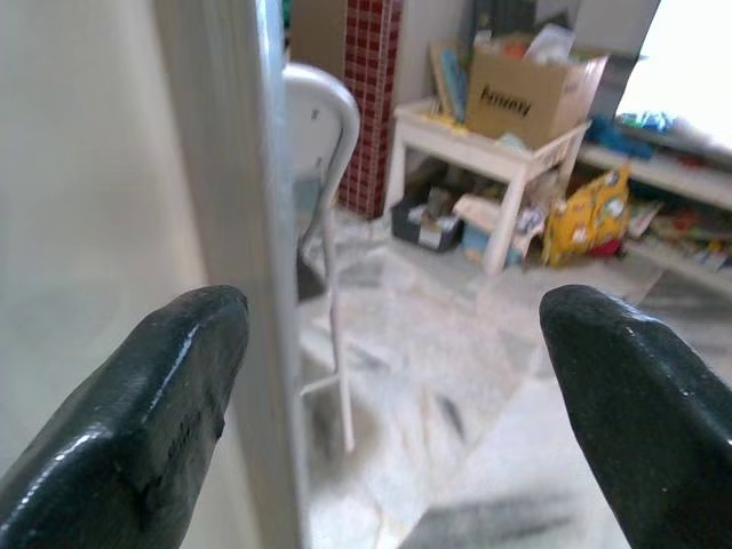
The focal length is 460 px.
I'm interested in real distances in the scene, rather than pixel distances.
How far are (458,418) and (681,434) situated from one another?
3.336 feet

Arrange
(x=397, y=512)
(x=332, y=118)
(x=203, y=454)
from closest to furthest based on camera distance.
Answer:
(x=203, y=454) < (x=332, y=118) < (x=397, y=512)

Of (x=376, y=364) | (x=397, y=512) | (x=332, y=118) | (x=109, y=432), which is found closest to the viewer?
(x=109, y=432)

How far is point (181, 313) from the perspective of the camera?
0.253 ft

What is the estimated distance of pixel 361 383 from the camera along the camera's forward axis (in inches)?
42.40

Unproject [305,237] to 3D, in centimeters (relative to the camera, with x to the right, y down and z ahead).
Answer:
(-10.2, -5.4, 79.2)

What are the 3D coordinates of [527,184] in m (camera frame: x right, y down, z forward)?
(0.486, -0.253, 1.393)

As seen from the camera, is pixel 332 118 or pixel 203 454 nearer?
pixel 203 454

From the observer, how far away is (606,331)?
7.6cm

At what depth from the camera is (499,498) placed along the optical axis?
881 millimetres

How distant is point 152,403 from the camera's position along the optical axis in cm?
6.0

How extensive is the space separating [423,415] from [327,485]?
10.11 inches

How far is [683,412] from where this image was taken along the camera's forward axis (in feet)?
0.199

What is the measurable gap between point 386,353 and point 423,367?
3.89 inches

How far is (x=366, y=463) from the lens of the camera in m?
0.921

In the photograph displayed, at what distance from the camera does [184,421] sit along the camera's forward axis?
6.8 cm

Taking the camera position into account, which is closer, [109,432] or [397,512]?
[109,432]

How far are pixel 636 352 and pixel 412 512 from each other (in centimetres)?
89.6

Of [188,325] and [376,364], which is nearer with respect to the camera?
[188,325]

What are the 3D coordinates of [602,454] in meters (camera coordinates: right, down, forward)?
(0.041, 0.032, 0.079)

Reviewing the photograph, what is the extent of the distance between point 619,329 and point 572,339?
1.4 centimetres

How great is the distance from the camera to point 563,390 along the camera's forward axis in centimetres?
9.4
